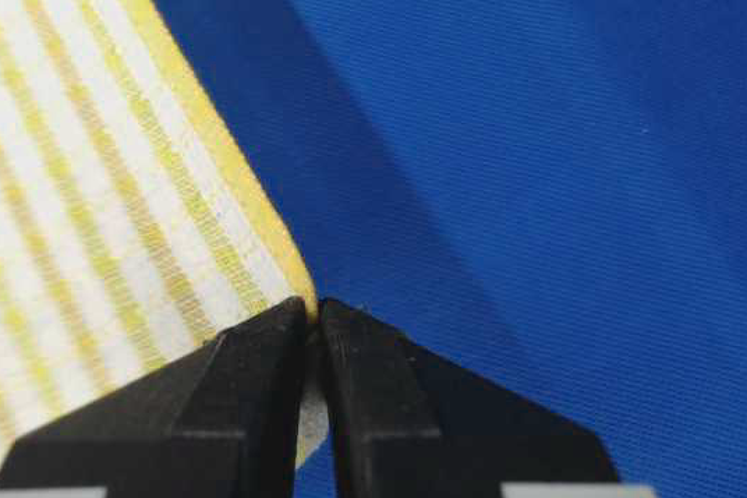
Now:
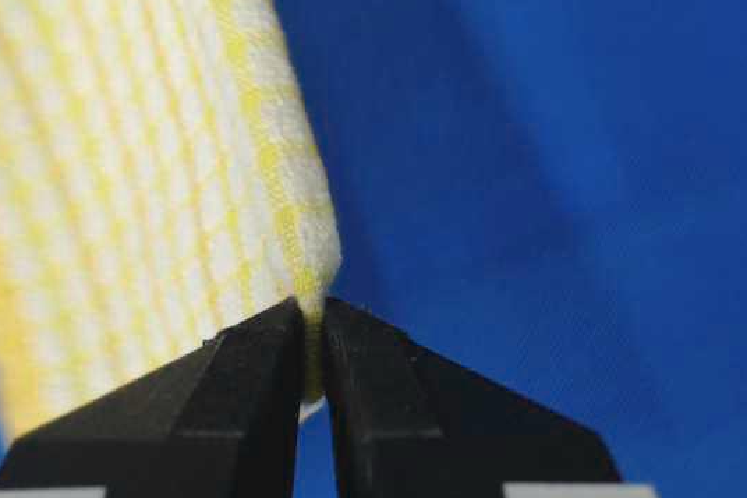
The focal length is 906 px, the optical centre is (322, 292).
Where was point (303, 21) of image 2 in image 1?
out of view
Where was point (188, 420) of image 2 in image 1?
on the gripper
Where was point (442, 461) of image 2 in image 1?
on the gripper
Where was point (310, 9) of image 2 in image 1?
out of view
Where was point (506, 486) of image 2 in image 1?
on the gripper
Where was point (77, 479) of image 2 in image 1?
on the gripper
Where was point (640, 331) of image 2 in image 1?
out of view
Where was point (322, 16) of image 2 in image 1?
out of view
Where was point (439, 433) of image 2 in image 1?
on the gripper
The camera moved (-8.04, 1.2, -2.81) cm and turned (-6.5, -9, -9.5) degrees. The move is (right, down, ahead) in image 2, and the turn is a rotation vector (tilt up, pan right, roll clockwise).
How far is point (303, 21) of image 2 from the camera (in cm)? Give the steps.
Same point in image 1: out of view, so can't triangulate
Depth ≈ 25.9 cm
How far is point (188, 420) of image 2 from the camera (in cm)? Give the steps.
Same point in image 1: it moves with the camera, so can't triangulate
Depth ≈ 9.0 cm
